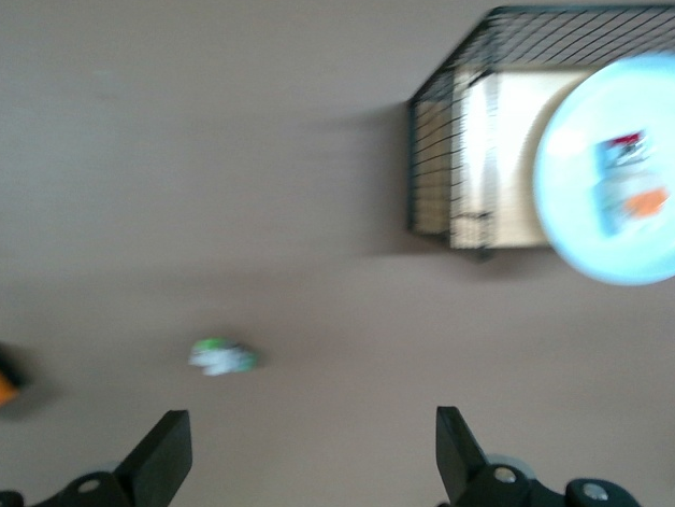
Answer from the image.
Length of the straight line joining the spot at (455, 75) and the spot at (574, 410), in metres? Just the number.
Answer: 0.487
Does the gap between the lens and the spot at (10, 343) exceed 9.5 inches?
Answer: Yes
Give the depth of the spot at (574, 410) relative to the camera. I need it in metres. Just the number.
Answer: 0.566
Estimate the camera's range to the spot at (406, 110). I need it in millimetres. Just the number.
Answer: 497
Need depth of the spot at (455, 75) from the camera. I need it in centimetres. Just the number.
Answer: 33.7
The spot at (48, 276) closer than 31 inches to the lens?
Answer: Yes
